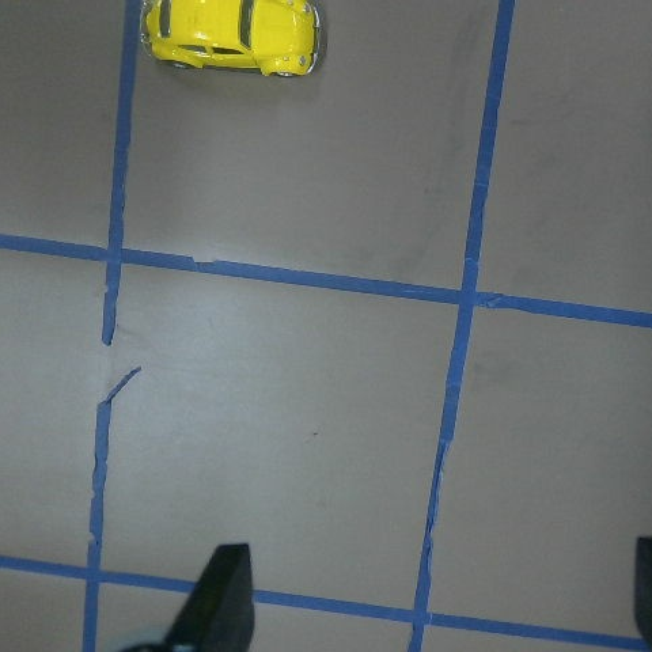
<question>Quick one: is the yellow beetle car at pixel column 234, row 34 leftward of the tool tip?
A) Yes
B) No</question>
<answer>A</answer>
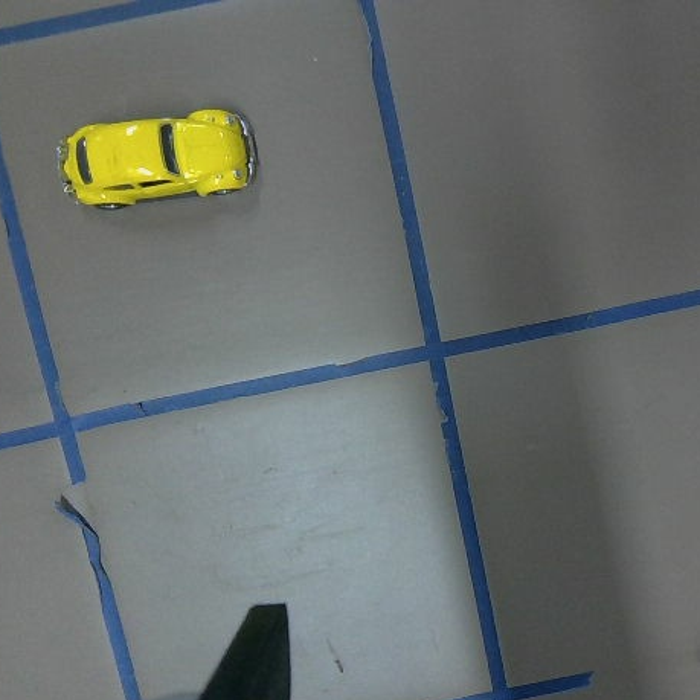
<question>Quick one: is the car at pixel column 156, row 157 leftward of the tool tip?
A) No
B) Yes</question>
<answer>B</answer>
